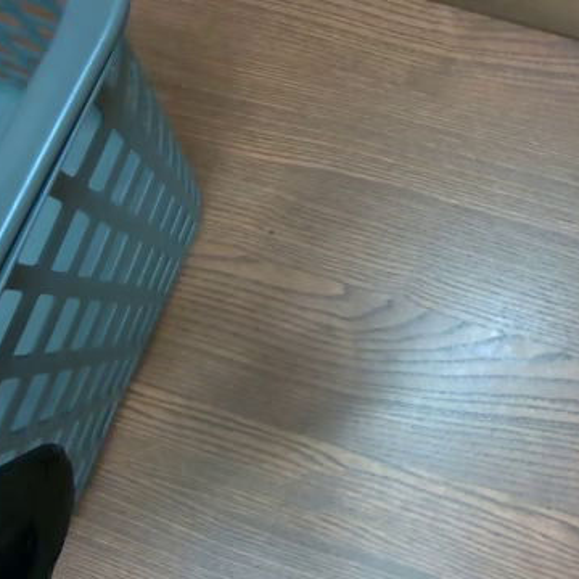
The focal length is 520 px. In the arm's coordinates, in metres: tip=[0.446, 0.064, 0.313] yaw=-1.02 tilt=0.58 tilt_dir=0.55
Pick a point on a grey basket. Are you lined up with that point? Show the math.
Grey basket: pixel (12, 195)
Going straight down, the gripper lands at: (335, 382)
Offset right in the picture ≈ -0.095 m
Offset up in the picture ≈ 0.067 m
Picture right, in the arm's axes = (cos(yaw), sin(yaw)) = (cos(-1.02), sin(-1.02)) = (0.523, -0.852)
Picture up, in the arm's axes = (-sin(yaw), cos(yaw)) = (0.852, 0.523)
Move = offset right · picture right + offset up · picture up = -0.095 · (0.523, -0.852) + 0.067 · (0.852, 0.523) = (0.007, 0.116) m
Target = tip + move = (0.446, 0.064) + (0.007, 0.116) = (0.453, 0.180) m
Distance to move = √(0.007² + 0.116²) = 0.116 m
Lined up (within 0.02 m)? 0.116 ≥ 0.02, so no
